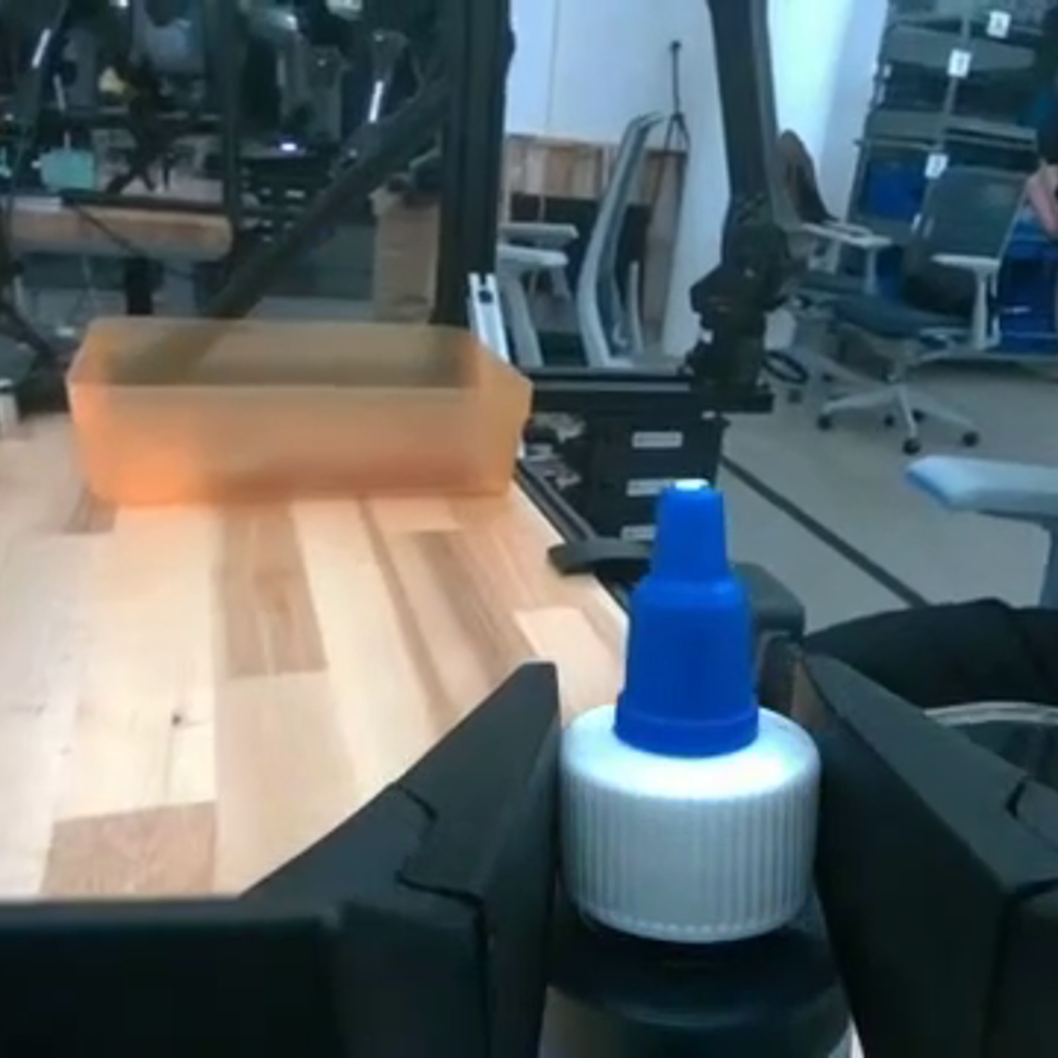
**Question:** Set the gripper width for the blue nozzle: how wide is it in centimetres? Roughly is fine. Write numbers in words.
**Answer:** one centimetre

